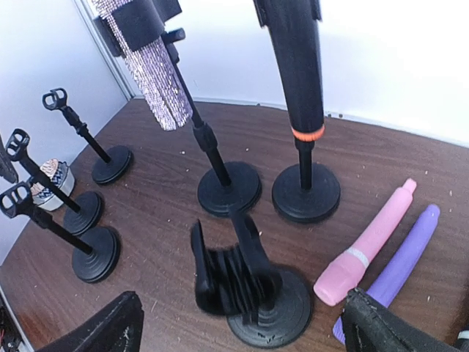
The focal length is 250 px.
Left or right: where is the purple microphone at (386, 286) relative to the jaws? Right.
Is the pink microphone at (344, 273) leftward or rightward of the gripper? Right.
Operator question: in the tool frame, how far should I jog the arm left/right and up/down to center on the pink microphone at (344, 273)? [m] Right by 0.123 m; down by 0.123 m.
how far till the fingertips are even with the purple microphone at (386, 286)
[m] Approximately 0.103 m.
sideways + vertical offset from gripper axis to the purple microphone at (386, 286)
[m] Right by 0.174 m; down by 0.131 m.
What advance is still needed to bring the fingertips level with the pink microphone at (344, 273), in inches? Approximately 5.0 in.
